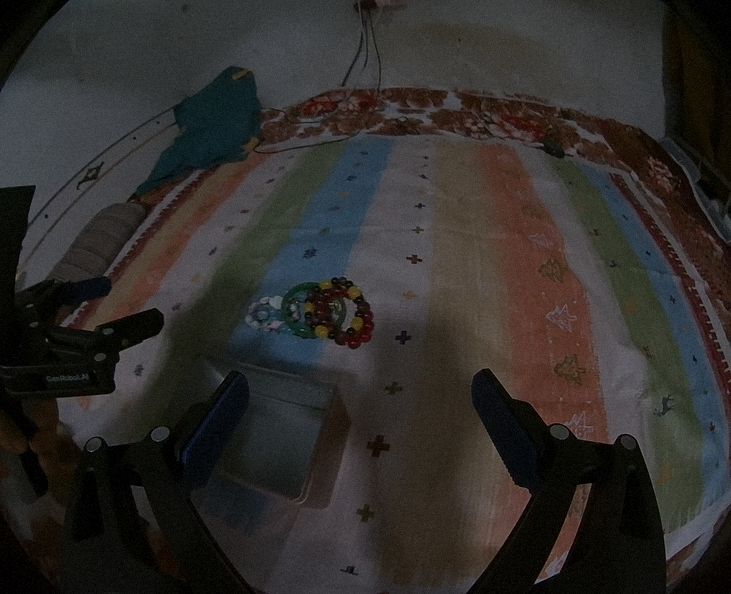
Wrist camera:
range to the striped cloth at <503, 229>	0.367 metres
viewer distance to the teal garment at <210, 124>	0.726 metres
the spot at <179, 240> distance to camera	0.472 metres
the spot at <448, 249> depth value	0.352 metres
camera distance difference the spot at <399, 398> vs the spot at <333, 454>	0.055 metres
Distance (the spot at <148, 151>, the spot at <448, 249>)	1.214 metres
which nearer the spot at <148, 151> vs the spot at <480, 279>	the spot at <480, 279>
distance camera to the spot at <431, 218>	0.396 metres
